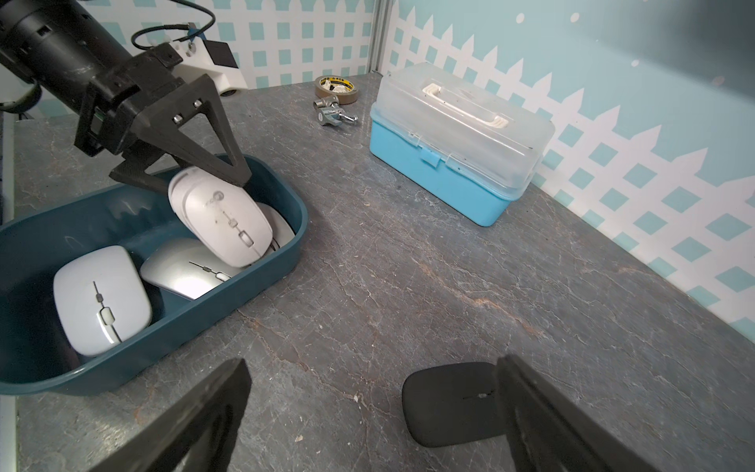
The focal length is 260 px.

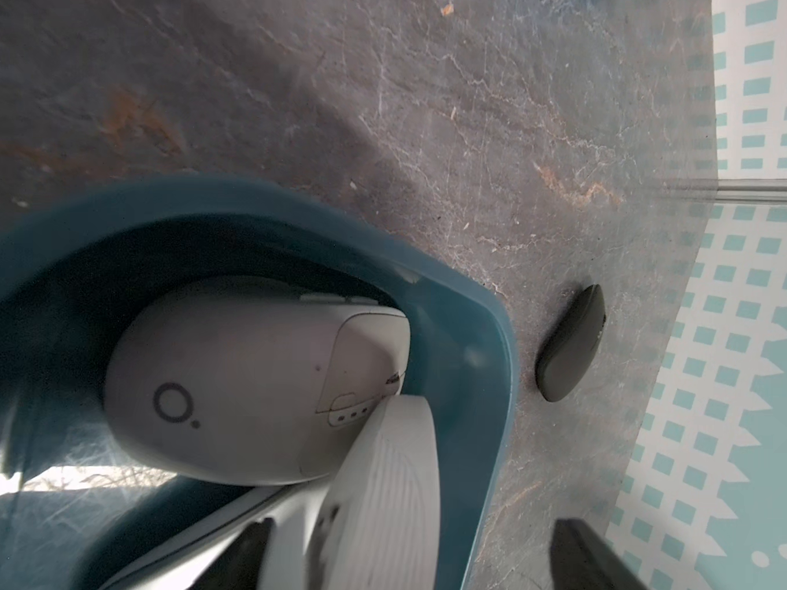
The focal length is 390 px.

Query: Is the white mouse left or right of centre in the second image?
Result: Left
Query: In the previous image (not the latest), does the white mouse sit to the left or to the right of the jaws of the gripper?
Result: Left
